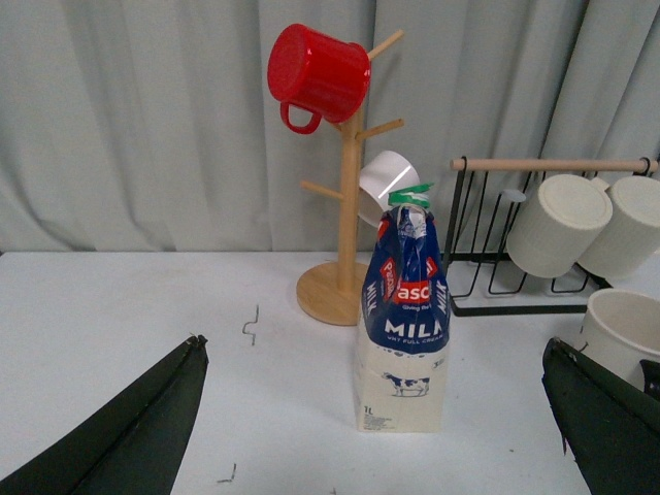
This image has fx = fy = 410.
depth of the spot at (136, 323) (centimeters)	49
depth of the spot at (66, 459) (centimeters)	6
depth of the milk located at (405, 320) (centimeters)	28
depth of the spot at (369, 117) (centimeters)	49
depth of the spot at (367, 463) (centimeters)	35
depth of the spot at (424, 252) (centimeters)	27
